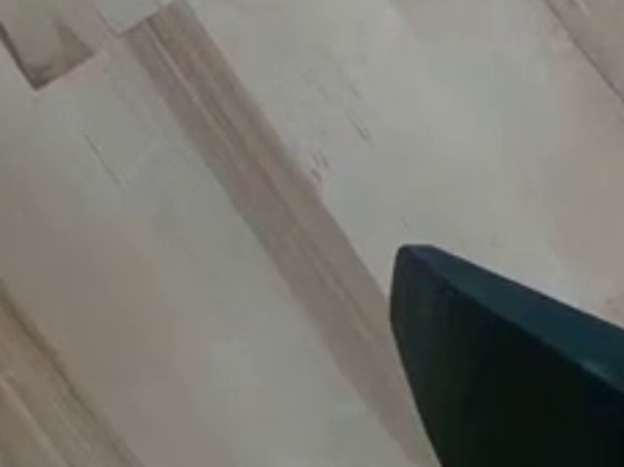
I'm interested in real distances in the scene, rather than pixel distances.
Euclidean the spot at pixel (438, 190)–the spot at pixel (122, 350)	9 centimeters
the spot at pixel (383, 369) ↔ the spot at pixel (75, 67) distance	11 centimeters
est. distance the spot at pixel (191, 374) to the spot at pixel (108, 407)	2 centimeters
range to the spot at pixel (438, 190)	24 centimeters
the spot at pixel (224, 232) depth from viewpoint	22 centimeters
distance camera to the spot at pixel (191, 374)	22 centimeters
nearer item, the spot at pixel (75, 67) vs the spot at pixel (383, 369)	the spot at pixel (75, 67)
